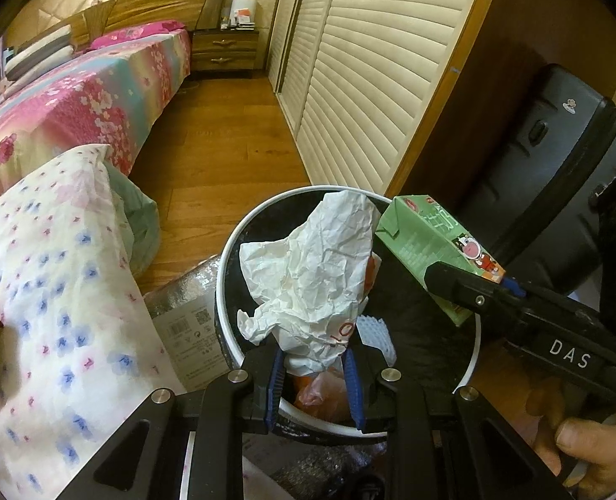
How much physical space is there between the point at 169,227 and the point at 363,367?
2.873 feet

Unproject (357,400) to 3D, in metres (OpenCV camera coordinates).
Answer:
(0.015, 0.045, 0.070)

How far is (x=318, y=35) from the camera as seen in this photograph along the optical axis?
2.409 ft

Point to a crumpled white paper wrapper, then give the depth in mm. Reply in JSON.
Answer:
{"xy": [309, 267], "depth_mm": 98}

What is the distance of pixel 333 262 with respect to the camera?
0.325 ft

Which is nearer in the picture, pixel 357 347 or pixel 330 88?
pixel 357 347

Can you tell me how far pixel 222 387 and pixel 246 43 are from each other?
1.984 metres

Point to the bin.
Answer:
(467, 368)

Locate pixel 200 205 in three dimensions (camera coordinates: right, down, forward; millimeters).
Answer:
(-387, -162, 890)

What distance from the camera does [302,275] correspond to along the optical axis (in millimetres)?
99

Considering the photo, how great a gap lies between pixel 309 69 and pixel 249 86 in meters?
0.986

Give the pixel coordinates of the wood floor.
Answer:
(225, 141)

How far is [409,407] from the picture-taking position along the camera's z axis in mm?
60

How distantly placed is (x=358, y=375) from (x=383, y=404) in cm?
1.5

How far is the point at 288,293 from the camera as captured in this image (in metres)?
0.104

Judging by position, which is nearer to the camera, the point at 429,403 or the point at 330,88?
the point at 429,403

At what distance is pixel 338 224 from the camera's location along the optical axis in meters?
0.099

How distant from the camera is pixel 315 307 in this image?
97 mm

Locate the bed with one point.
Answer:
(78,99)

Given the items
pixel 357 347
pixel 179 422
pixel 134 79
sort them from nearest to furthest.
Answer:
pixel 179 422
pixel 357 347
pixel 134 79

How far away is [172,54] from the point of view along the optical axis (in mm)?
950
